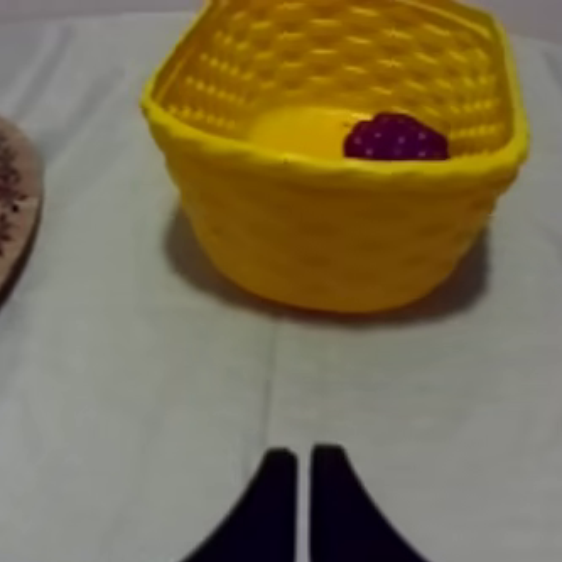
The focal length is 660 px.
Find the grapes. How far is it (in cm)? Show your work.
Location: (395, 140)
Endpoints: (346, 136), (443, 136)
Span in pixels = 443 − 346 = 97 px
Physical span ≈ 5.5 cm
Distance = focal length × physical span ÷ span in pixels = 660 × 5.5 ÷ 97 = 37.4 cm
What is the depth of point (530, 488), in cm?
27.3
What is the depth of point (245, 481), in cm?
26.9
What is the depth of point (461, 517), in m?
0.263
